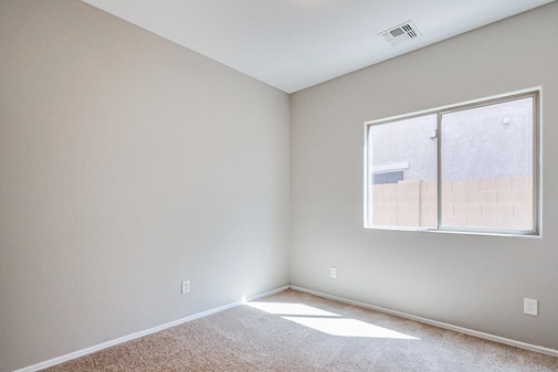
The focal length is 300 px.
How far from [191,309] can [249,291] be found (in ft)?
2.50

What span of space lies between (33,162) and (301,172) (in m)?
2.73

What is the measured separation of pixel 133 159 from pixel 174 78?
890mm

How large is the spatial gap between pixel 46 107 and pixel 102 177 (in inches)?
23.1

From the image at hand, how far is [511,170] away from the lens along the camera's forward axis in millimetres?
2483

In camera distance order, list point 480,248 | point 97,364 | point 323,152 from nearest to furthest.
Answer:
1. point 97,364
2. point 480,248
3. point 323,152

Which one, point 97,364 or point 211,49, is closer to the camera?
point 97,364

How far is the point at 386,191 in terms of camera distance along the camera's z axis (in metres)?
3.28

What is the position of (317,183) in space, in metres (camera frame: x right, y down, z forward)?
(0.50, -0.02, 3.79)

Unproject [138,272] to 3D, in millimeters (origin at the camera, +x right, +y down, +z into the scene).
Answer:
(-1211, 753, 2576)

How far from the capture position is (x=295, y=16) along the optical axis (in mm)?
2537

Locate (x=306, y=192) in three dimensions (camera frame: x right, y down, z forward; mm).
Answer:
(367, 96, 3902)

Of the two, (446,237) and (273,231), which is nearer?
(446,237)

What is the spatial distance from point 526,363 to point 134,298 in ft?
10.1

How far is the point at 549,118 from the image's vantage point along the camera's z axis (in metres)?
2.27

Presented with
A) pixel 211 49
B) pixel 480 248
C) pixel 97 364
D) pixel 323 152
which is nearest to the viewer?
pixel 97 364

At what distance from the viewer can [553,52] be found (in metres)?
2.28

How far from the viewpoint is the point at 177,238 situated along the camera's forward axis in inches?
112

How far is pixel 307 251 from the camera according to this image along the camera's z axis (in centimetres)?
384

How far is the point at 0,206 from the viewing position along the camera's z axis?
1969mm

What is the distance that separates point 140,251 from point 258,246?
1.40 meters

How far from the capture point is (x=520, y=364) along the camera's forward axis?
2.03 meters

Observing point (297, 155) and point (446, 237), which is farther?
point (297, 155)
